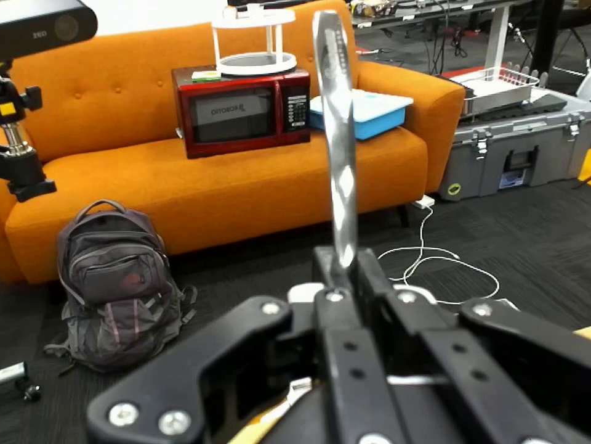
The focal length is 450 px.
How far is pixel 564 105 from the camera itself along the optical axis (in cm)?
208.0

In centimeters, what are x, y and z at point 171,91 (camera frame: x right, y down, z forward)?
(-51.0, -53.5, 182.7)

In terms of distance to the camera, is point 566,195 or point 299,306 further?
point 566,195

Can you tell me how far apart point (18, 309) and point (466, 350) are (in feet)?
5.89

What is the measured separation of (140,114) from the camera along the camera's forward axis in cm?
181.5

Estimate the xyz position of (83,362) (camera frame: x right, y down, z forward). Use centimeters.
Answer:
(-62.7, 41.5, 129.6)

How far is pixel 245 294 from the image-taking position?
5.244 ft

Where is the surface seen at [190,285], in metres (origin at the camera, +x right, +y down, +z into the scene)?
(-0.390, 0.234, 1.651)

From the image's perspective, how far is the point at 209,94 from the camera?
1545 millimetres

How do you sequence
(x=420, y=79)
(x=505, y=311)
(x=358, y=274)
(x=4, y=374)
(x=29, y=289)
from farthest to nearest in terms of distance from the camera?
(x=420, y=79) > (x=29, y=289) > (x=4, y=374) > (x=358, y=274) > (x=505, y=311)

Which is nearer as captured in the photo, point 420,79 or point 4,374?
point 4,374

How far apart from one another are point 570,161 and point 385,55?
256.0cm

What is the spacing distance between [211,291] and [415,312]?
1.54 metres

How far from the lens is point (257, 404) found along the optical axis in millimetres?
116

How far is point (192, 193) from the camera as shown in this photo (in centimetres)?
149.4

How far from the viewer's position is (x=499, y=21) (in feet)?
8.15

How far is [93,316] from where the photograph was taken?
1.32 m

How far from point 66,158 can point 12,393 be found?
0.90 meters

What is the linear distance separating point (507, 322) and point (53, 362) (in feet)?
4.96

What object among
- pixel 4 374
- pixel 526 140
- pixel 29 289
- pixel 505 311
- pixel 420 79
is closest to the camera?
pixel 505 311

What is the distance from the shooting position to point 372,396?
82mm

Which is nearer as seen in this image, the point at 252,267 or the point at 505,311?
the point at 505,311
